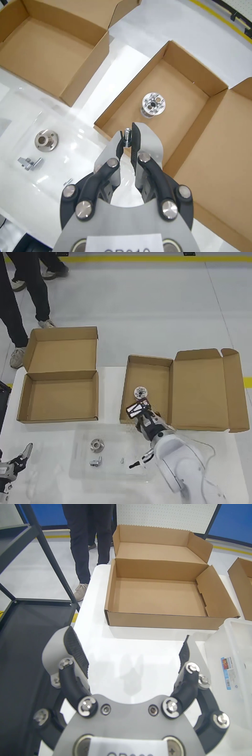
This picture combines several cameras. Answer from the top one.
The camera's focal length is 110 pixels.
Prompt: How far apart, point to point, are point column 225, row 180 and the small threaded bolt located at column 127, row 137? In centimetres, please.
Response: 26.8 centimetres

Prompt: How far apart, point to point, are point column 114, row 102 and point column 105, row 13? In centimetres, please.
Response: 28.3 centimetres

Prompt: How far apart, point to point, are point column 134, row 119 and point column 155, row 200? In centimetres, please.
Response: 26.4 centimetres

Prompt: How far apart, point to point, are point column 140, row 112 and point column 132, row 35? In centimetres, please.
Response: 111.1 centimetres

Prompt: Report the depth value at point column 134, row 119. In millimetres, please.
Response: 319 millimetres

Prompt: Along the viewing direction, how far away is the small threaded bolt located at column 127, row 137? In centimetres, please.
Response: 11.7 centimetres

